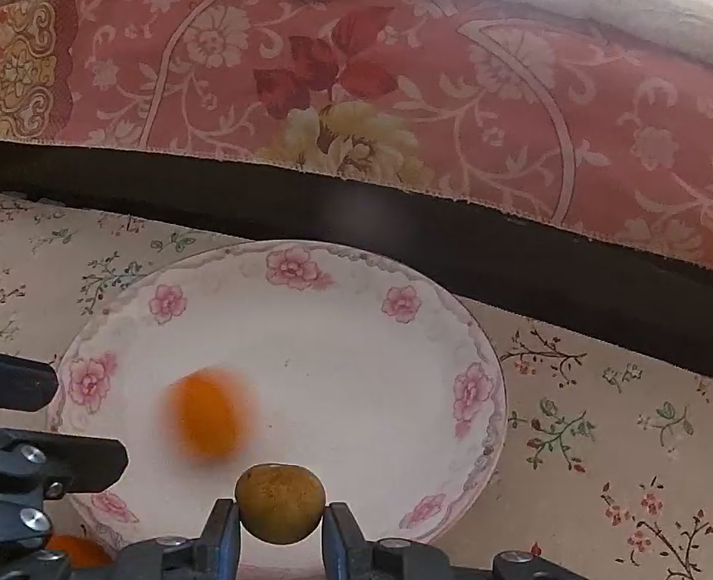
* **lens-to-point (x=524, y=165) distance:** 10.6 inches
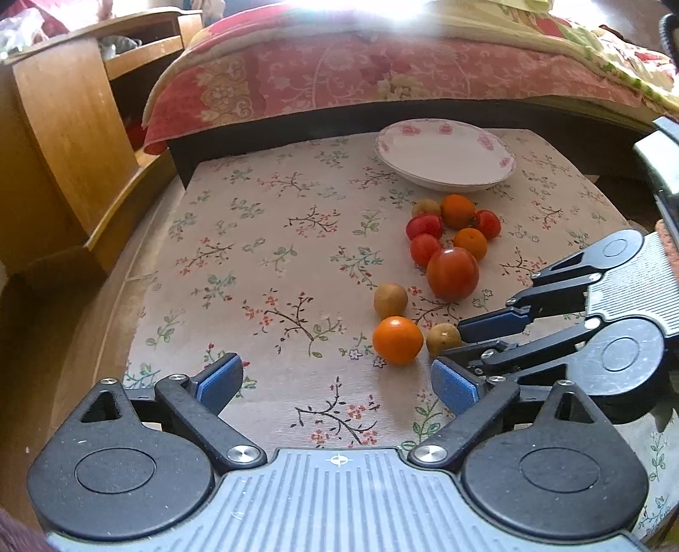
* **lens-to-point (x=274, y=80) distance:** 15.1 inches
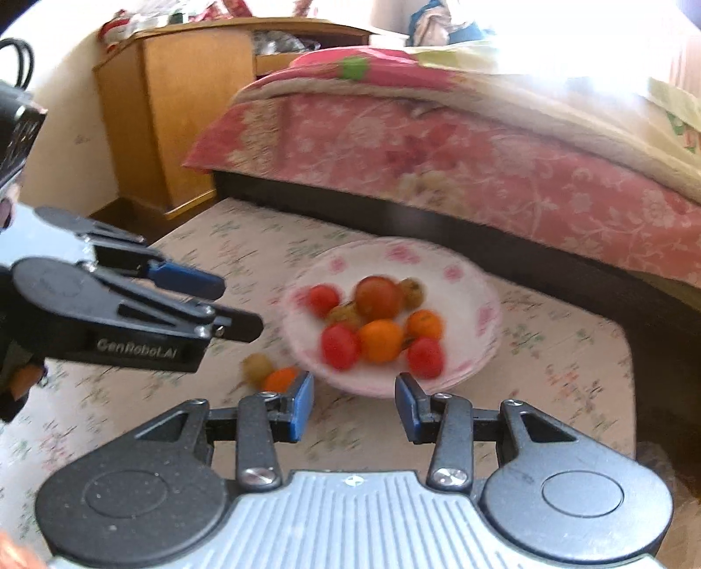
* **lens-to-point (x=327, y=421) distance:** 8.7 inches
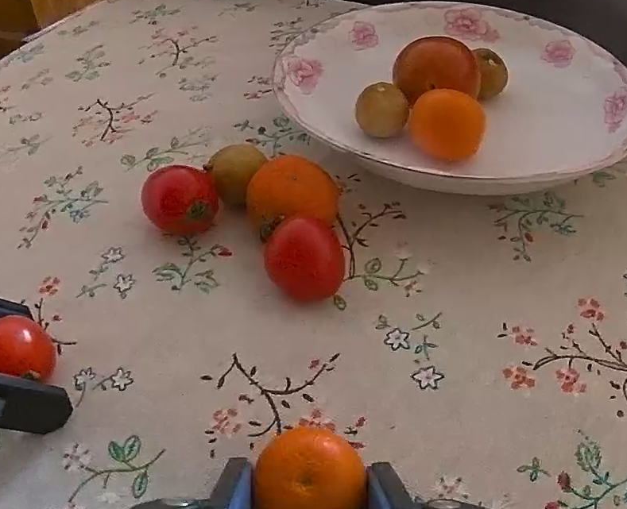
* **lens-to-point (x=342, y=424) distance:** 7.0 inches
